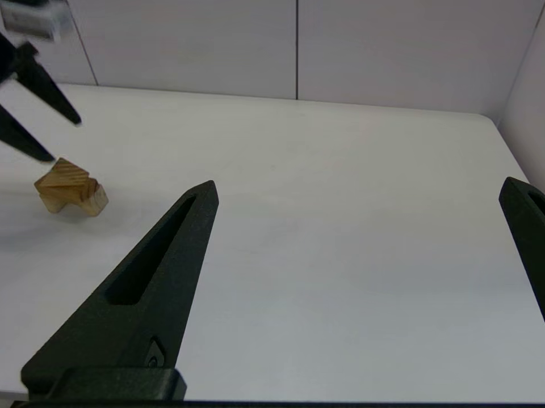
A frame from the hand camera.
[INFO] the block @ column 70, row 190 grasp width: 7 cm
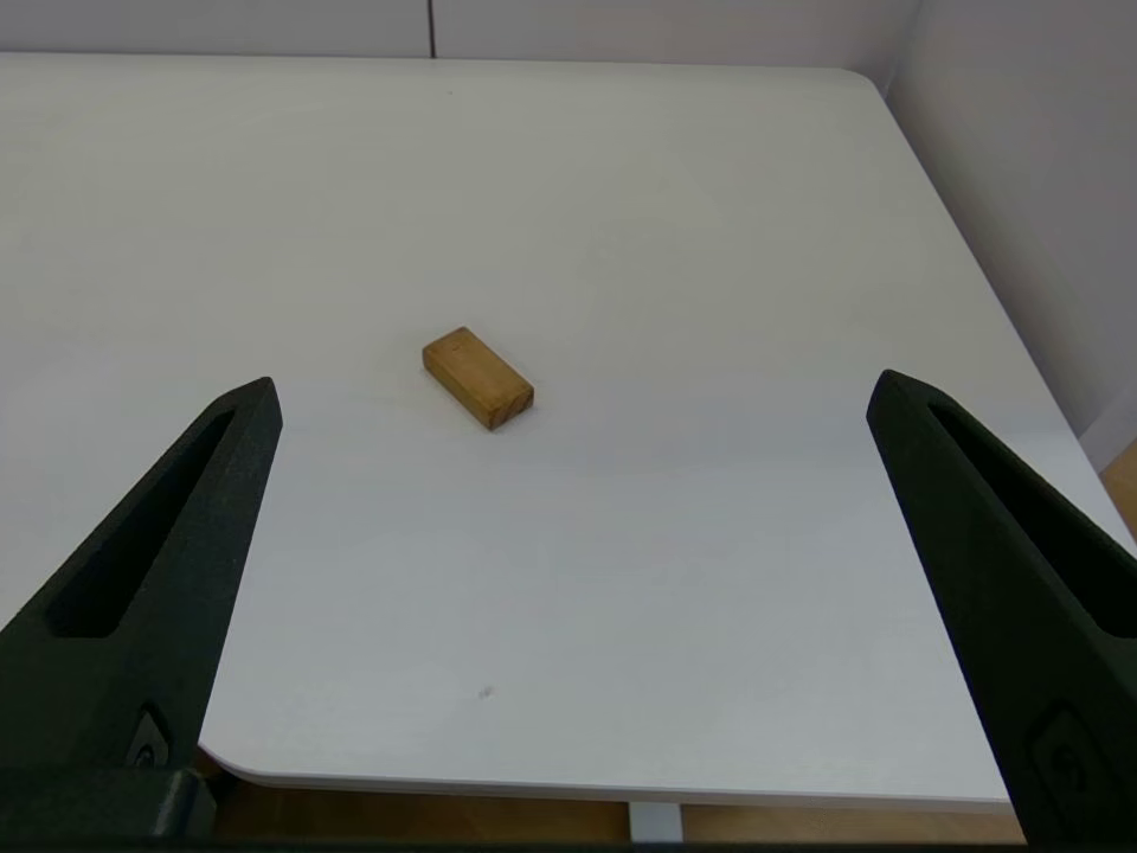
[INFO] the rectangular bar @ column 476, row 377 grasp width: 3 cm
